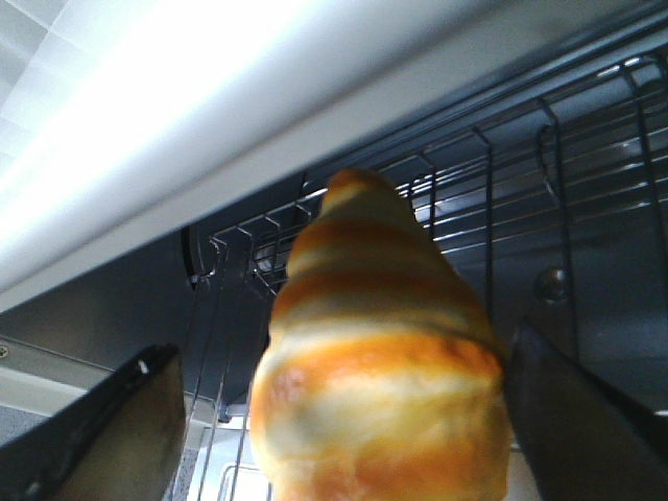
Compare the depth of the spot at pixel (355, 351) and the spot at pixel (138, 447). Which is farther?

the spot at pixel (355, 351)

Compare the depth of the spot at pixel (233, 141) and the spot at pixel (596, 443). Which is farther?

the spot at pixel (596, 443)

Compare the depth of the spot at pixel (471, 243) and the spot at pixel (399, 146). Which is farther?

the spot at pixel (399, 146)

How far is the spot at pixel (201, 160) from where the picture was taken?

56 mm

How far would I have to move to get from the spot at pixel (471, 243) to the spot at pixel (233, 141) in a straight line?

201 mm

How much is the distance from the spot at pixel (355, 351) to the spot at pixel (138, 447)?

51 mm

